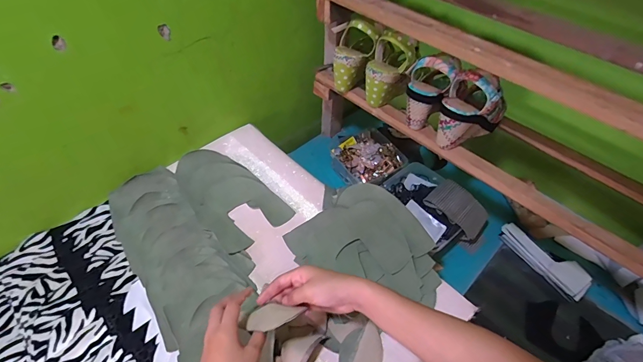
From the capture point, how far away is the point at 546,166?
0.852 meters

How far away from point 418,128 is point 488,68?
0.182 metres

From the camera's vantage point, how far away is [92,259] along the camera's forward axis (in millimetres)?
595

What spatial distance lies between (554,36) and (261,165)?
0.589 meters

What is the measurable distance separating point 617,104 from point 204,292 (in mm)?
641

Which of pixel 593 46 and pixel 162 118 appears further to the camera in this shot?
pixel 162 118

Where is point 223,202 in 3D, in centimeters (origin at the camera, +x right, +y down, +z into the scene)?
(-19.6, 4.4, 68.4)

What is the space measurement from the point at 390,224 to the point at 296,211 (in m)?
0.190

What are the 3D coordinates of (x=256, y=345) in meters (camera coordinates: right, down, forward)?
(-0.075, 0.190, 0.395)

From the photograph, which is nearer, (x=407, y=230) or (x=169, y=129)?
(x=407, y=230)

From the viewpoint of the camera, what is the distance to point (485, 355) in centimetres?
34.3

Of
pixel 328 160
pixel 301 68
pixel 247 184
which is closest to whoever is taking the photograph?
pixel 247 184

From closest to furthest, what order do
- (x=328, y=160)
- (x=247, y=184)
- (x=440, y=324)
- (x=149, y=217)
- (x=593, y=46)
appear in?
1. (x=440, y=324)
2. (x=593, y=46)
3. (x=149, y=217)
4. (x=247, y=184)
5. (x=328, y=160)

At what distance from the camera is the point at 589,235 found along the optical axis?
52.8cm

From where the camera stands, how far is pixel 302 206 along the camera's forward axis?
682mm

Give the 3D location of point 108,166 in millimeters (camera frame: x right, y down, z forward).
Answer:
(-394, -26, 636)

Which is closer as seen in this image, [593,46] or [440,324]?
[440,324]

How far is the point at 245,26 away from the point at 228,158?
0.909 ft

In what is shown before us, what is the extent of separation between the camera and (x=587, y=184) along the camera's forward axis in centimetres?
80.4

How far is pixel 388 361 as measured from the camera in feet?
1.704

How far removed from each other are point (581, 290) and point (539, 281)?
0.078 m

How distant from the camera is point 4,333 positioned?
1.684 ft

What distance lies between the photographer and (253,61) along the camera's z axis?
2.495 ft
